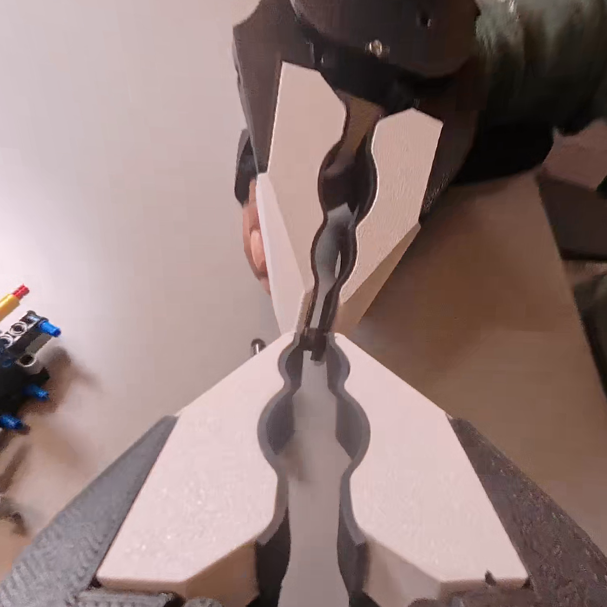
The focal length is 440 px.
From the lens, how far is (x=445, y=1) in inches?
7.29

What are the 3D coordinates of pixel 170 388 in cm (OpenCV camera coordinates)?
(-6.5, 4.5, 21.3)

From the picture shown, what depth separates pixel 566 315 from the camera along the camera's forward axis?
276 millimetres

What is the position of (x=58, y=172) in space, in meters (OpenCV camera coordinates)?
(-0.148, -0.074, 0.289)

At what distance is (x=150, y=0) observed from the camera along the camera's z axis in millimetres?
419

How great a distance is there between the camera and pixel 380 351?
9.53 inches

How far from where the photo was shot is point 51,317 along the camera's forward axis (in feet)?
0.749

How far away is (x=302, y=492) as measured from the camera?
19.0 centimetres

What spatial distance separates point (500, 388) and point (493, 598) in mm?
201

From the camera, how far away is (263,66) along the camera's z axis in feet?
0.553

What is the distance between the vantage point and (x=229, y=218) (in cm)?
28.6

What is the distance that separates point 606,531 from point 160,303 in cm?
25.8

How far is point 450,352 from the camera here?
0.812 feet

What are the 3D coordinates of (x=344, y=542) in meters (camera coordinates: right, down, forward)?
(0.007, 0.042, 0.069)
